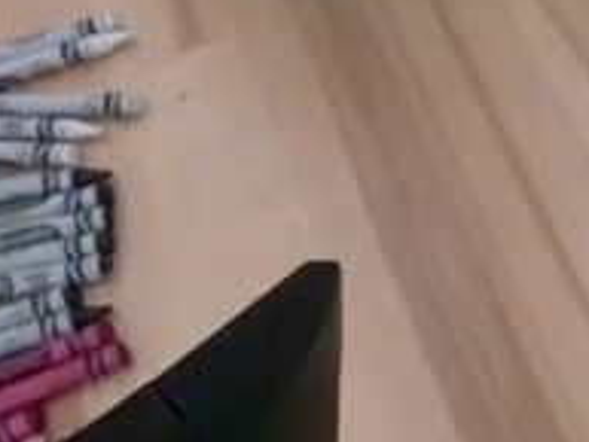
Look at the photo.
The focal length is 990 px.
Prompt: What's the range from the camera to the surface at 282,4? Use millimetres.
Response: 371

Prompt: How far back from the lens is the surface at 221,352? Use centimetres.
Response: 8.2

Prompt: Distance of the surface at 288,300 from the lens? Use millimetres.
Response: 95

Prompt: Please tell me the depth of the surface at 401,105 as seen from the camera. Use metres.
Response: 0.338

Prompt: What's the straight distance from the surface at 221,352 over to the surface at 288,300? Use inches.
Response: 0.5

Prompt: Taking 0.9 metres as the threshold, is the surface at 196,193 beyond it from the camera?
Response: No.

